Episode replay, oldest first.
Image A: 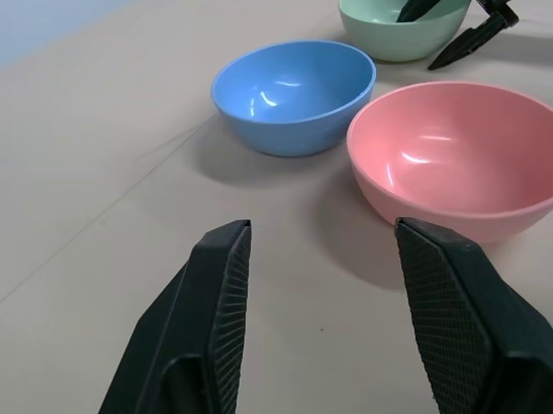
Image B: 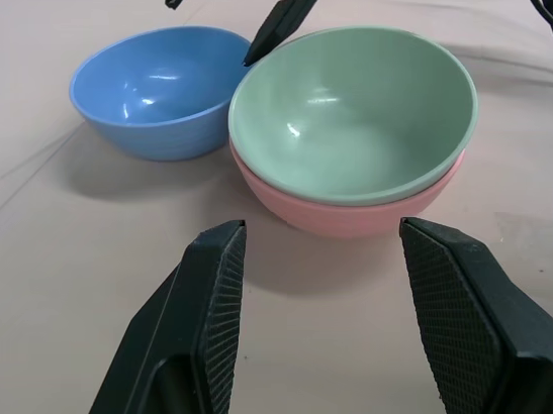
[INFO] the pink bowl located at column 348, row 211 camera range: 198 mm.
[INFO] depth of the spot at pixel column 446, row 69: 242 mm.
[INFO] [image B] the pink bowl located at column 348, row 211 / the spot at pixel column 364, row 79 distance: 133 mm.
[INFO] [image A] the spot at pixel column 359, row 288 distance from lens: 225 mm.
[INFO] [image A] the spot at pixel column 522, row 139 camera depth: 255 mm.
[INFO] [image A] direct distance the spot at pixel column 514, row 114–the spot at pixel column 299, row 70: 187 mm.
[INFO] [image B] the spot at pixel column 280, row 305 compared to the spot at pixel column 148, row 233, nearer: The spot at pixel column 280, row 305.
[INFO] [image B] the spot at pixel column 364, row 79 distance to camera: 286 mm.
